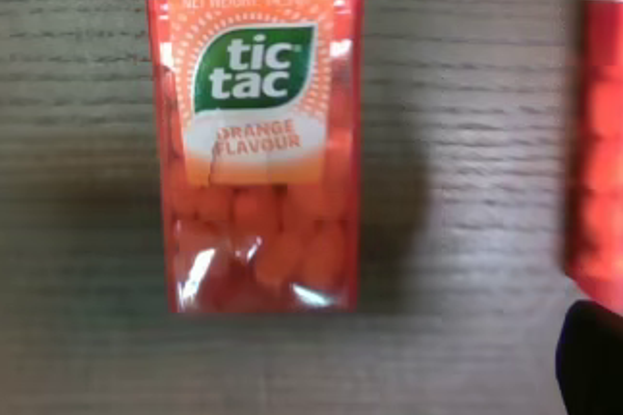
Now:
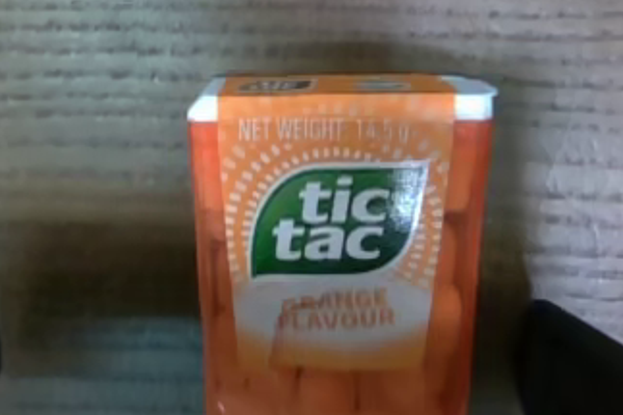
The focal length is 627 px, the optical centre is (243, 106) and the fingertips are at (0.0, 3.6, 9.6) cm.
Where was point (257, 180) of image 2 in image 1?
[196, 39]
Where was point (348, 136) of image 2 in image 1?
[260, 3]
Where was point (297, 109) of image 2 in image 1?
out of view
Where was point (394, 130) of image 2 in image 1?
out of view
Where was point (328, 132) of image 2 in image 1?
[246, 1]
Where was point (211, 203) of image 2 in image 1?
[163, 59]
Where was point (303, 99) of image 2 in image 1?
out of view
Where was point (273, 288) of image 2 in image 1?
[211, 121]
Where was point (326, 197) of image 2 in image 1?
[247, 50]
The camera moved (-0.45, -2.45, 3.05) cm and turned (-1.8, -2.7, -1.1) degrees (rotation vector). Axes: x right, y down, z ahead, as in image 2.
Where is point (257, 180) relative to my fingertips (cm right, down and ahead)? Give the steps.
Same point in image 1: (196, 39)
Lens distortion: small
Without the rotation = (196, 39) rotated by (1.8, 2.7, 1.1) degrees = (227, 19)
Parallax in y = 19 - 180 = -161 px
Pixels from centre = 19 - 106 = -87 px
Depth = (focal length × move down - pixels from centre × move ahead) / parallax = (627 × (-2.45) - (-87) × 3.05) / (-161) = (-1536.15 - (-265.35)) / (-161) = -1270.8 / (-161) = 7.9 cm
Right of the camera = (x - centre x) × depth / focal length = (257 - 243) × 7.9 / 627 = 0.2 cm
Down from the camera = (y - centre y) × depth / focal length = (180 - 106) × 7.9 / 627 = 0.9 cm
From the fingertips = (right, down, depth) - fingertips = (0.2, 0.9, 7.9) - (0.0, 3.6, 9.6) = (0.2, -2.7, -1.7) cm
Would closing now pinch that exact spot? no
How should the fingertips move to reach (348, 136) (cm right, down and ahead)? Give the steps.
Same point in image 1: (260, 3)
Lens distortion: small
Without the rotation = (260, 3) rotated by (1.8, 2.7, 1.1) degrees = (292, -17)
Parallax in y = -17 - 136 = -153 px
Pixels from centre = -17 - 106 = -123 px
Depth = (focal length × move down - pixels from centre × move ahead) / parallax = (627 × (-2.45) - (-123) × 3.05) / (-153) = (-1536.15 - (-375.15)) / (-153) = -1161 / (-153) = 7.6 cm
Right of the camera = (x - centre x) × depth / focal length = (348 - 243) × 7.6 / 627 = 1.3 cm
Down from the camera = (y - centre y) × depth / focal length = (136 - 106) × 7.6 / 627 = 0.4 cm
From the fingertips = (right, down, depth) - fingertips = (1.3, 0.4, 7.6) - (0.0, 3.6, 9.6) = (1.3, -3.2, -2.0) cm
Would closing now pinch that exact spot? no
